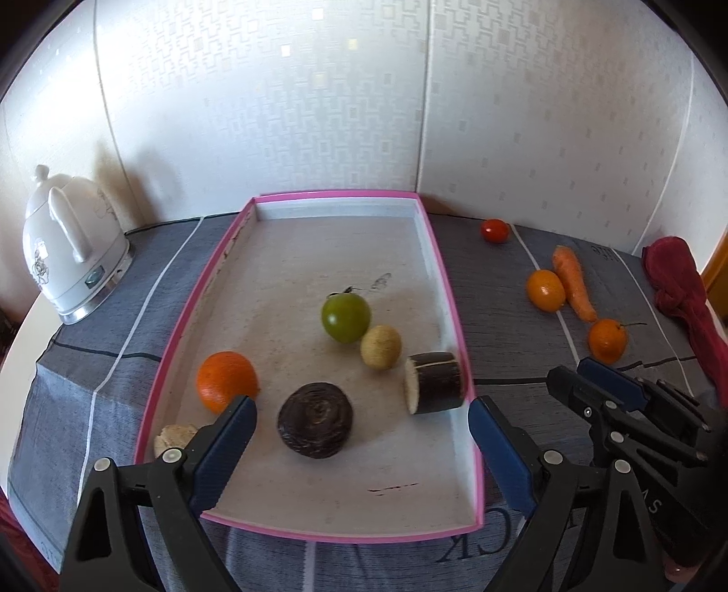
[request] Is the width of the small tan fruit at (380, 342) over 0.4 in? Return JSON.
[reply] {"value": true}
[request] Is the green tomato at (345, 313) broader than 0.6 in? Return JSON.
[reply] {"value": true}
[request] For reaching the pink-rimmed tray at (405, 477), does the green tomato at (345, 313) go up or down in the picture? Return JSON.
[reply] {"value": "down"}
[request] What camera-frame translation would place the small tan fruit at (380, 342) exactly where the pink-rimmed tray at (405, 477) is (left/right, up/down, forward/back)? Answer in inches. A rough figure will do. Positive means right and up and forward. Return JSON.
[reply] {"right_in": 1, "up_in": -3, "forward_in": -1}
